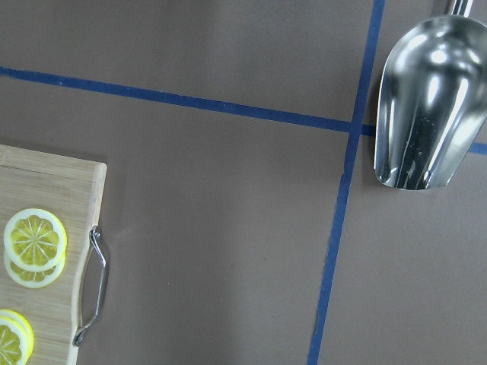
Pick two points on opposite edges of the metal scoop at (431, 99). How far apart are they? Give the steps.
Physical size ≈ 14.4 cm
Edges: (427, 188), (436, 16)
Size in pixels = √((436 − 427)² + (188 − 16)²) = 172 px
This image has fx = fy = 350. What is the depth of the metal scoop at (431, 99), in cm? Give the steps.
Distance from the camera = focal length × physical size ÷ size in pixels = 350 × 14.4 ÷ 172 = 29.3 cm
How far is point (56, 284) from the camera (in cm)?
33.6
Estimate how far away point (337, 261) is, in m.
0.340
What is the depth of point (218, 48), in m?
0.336
